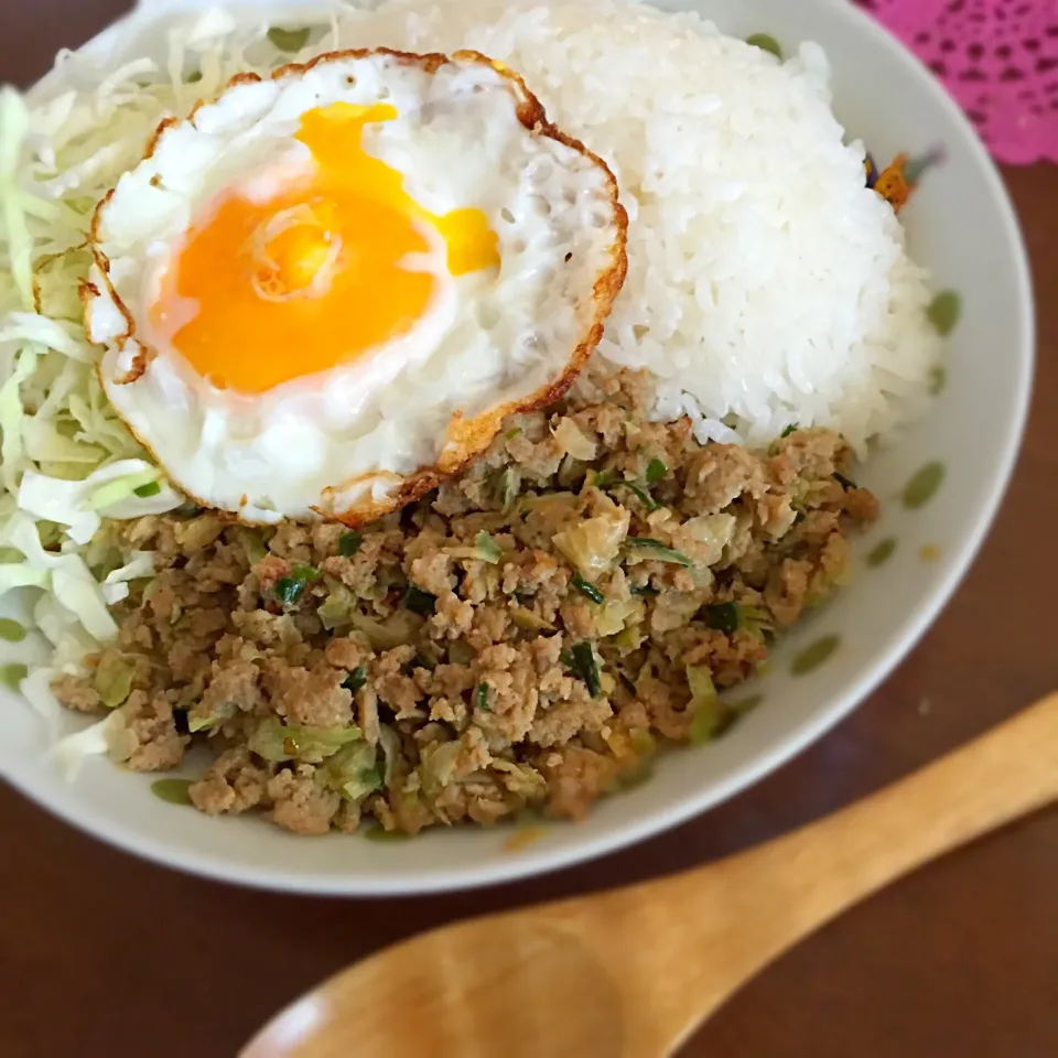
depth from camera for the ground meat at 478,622 roughly 28.8cm
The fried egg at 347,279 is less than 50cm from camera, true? yes
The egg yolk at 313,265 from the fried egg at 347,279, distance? roughly 0.7cm
